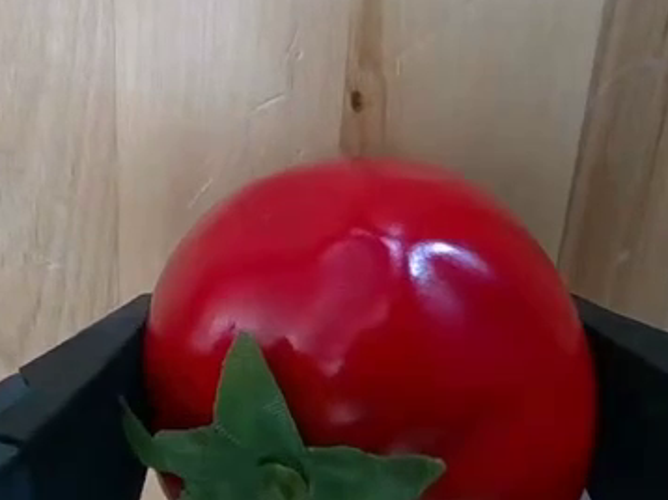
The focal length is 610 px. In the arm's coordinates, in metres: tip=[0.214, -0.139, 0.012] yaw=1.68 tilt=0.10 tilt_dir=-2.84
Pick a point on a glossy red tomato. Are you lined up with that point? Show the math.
Glossy red tomato: pixel (370, 346)
Spot straight below the gripper: (346, 327)
Gap right in the picture ≈ 0.000 m
Gap up in the picture ≈ 0.013 m, after correcting for the viewing angle (in raw pixels, the point is below the landing spot)
Picture right, in the arm's axes = (cos(yaw), sin(yaw)) = (cos(1.68), sin(1.68)) = (-0.109, 0.994)
Picture up, in the arm's axes = (-sin(yaw), cos(yaw)) = (-0.994, -0.109)
Move = gap right × picture right + gap up × picture up = 0.000 × (-0.109, 0.994) + 0.013 × (-0.994, -0.109) = (-0.013, -0.001) m
Target = tip + move = (0.214, -0.139) + (-0.013, -0.001) = (0.201, -0.140) m
Distance to move = √((-0.013)² + (-0.001)²) = 0.013 m
Lined up (within 0.02 m)? 0.013 < 0.02, so yes
